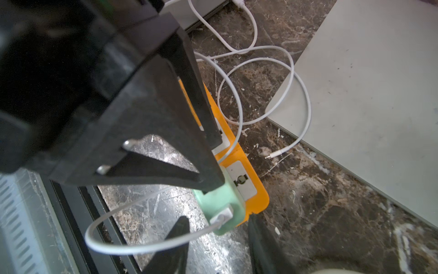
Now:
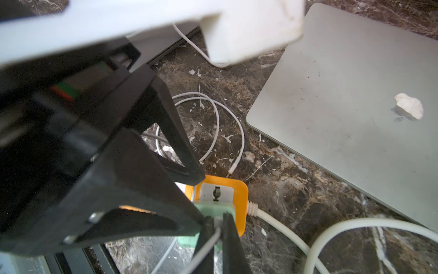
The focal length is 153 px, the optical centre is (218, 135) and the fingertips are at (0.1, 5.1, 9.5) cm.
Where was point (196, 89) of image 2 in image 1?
[212, 77]
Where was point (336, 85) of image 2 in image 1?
[371, 79]
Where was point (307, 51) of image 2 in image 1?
[339, 39]
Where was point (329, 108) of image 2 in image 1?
[359, 104]
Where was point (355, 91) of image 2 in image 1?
[392, 87]
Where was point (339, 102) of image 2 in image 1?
[372, 99]
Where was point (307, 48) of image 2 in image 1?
[339, 34]
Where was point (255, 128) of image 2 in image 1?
[273, 122]
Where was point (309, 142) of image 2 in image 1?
[334, 141]
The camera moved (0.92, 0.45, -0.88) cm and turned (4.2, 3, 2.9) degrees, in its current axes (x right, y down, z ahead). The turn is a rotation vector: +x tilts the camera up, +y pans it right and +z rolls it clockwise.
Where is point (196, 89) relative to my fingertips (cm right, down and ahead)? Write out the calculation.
Match in image 1: (212, 77)
Lens distortion: small
Without the rotation = (212, 77) rotated by (-4.2, -3, -2.9) degrees = (202, 90)
Disparity in x = 202 − 196 = 6 px, too small to triangulate
Depth ≈ 22.4 cm
Right of the camera ≈ -3.1 cm
Down from the camera ≈ -6.3 cm
From the fingertips = (right, down, depth) − fingertips = (-3.1, -6.3, 22.4) − (0.1, 5.1, 9.5) = (-3.2, -11.4, 12.9) cm
Between the fingers? no
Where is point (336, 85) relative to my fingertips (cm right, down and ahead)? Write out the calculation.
Match in image 1: (371, 79)
Lens distortion: small
Without the rotation = (371, 79) rotated by (-4.2, -3, -2.9) degrees = (350, 87)
Disparity in x = 350 − 336 = 14 px
Pixels from centre = 350 − 218 = 132 px
Depth = (focal length × move right − pixels from centre × move ahead) ÷ disparity = (153 × 0.92 − 132 × (-0.88)) ÷ 14 = (140.76 − (-116.16)) ÷ 14 = 256.92 ÷ 14 = 18.4 cm
Right of the camera ≈ 14.3 cm
Down from the camera ≈ -5.7 cm
From the fingertips = (right, down, depth) − fingertips = (14.3, -5.7, 18.4) − (0.1, 5.1, 9.5) = (14.2, -10.8, 8.9) cm
Between the fingers? no
